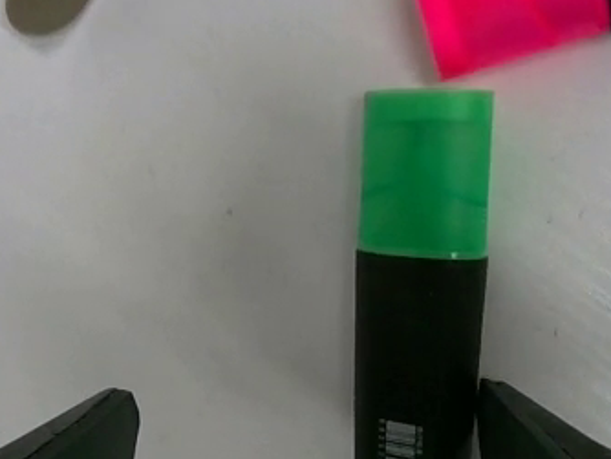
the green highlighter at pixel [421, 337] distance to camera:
5 inches.
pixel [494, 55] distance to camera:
5 inches.
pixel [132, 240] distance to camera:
7 inches.
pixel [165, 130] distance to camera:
7 inches.
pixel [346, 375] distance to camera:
6 inches.
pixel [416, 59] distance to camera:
6 inches.
